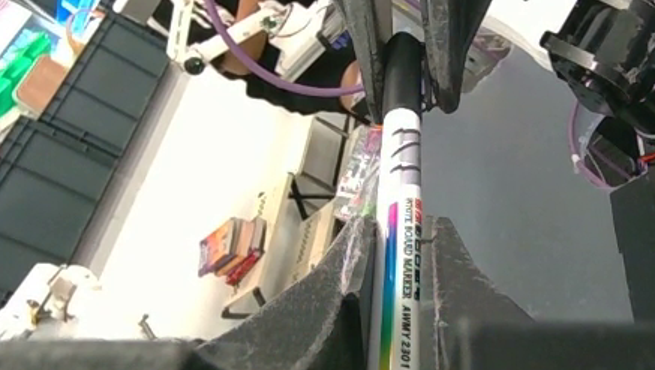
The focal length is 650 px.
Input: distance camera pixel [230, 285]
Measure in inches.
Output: 96.5 inches
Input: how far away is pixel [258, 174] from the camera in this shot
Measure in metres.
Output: 2.732 metres
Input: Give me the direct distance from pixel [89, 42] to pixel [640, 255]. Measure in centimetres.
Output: 244.5 centimetres
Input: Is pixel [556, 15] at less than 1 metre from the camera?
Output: yep
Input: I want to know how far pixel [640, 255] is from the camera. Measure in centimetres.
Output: 48.7 centimetres
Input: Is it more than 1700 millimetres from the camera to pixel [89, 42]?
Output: yep
